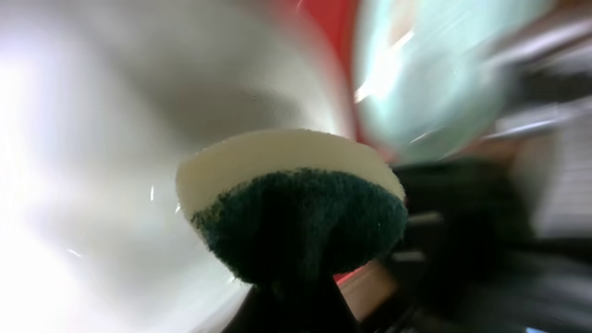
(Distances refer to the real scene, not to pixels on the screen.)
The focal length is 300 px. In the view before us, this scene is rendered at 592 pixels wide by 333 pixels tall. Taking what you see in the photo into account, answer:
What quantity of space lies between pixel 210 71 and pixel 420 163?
4.45 inches

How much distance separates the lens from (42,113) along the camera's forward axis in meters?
0.086

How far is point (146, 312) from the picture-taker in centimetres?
13.4

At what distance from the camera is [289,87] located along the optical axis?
141 millimetres

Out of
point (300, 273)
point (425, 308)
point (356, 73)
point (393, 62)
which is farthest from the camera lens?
point (393, 62)

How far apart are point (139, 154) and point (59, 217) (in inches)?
1.27

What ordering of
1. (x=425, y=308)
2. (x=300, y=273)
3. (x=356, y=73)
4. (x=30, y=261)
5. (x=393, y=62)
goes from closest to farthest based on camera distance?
(x=300, y=273) < (x=30, y=261) < (x=425, y=308) < (x=356, y=73) < (x=393, y=62)

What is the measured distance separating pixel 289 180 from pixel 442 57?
8.43 inches

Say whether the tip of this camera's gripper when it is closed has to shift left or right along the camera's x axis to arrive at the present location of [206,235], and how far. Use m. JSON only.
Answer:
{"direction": "left", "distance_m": 0.019}

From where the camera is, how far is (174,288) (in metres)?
0.139

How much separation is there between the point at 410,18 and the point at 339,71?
69 millimetres

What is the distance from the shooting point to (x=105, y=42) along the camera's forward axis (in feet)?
0.289

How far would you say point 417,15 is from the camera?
19.2 centimetres

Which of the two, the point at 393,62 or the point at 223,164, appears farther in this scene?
the point at 393,62

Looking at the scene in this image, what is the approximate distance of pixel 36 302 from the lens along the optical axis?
0.104 metres

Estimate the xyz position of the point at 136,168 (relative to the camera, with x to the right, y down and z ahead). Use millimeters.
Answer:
(-59, 1, 110)

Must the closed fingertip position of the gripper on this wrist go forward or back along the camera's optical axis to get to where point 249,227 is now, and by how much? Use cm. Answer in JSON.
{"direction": "back", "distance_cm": 2.9}

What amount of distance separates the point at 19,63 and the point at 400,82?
194mm

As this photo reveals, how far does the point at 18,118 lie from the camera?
84 mm

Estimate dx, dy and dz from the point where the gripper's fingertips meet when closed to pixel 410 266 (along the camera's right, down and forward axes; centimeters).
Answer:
(5.3, 1.2, 4.2)

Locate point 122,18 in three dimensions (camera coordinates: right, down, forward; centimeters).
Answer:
(-5.1, -4.4, 8.8)

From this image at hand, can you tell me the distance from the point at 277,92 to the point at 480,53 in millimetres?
209

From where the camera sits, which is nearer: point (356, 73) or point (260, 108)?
point (260, 108)

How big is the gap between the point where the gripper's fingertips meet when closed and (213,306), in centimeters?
8.6

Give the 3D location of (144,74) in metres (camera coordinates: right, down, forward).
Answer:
(-0.050, -0.030, 0.098)

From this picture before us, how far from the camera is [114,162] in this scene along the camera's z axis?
0.104m
